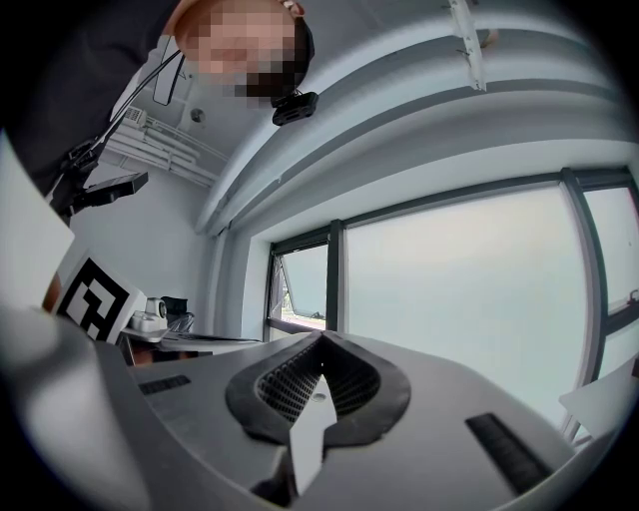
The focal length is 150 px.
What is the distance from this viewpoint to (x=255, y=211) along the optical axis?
4.612 ft

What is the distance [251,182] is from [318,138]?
0.581m

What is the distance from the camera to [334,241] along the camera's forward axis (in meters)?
1.086

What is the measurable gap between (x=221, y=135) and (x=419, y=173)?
245.6 cm

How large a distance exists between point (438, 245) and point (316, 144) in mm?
855

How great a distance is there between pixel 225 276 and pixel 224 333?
0.742 metres

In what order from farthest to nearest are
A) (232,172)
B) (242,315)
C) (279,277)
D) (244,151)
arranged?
(279,277)
(242,315)
(232,172)
(244,151)

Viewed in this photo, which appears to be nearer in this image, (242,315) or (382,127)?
(382,127)

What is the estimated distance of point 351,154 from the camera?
77.2 cm

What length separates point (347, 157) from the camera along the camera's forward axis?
795mm

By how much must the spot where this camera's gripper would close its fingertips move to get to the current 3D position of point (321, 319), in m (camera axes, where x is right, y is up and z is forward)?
(0.004, -0.544, 1.217)

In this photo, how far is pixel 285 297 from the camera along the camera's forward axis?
1640mm

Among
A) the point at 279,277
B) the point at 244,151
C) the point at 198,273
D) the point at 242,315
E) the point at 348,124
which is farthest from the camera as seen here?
the point at 198,273

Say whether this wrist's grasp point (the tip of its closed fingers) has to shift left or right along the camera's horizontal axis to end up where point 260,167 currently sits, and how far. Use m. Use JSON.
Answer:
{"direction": "left", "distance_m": 0.395}

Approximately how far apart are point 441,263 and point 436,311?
260mm

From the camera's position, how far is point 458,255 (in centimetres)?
64.6

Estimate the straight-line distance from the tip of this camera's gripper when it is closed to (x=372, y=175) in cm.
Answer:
78.1

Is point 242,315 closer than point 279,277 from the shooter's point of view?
Yes

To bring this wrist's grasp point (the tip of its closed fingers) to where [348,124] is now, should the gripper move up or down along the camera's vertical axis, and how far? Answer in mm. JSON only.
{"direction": "up", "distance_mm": 648}

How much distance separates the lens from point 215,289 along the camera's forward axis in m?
1.657

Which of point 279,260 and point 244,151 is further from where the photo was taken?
point 279,260

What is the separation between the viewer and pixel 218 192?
1.027m

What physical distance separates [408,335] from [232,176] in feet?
4.918

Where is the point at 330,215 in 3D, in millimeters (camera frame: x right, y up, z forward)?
(60, 279, 1034)

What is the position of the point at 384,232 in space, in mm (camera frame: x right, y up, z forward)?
(411, 151, 947)

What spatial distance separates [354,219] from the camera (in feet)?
3.441

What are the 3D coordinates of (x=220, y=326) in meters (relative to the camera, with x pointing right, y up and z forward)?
(-1.373, -0.968, 1.693)
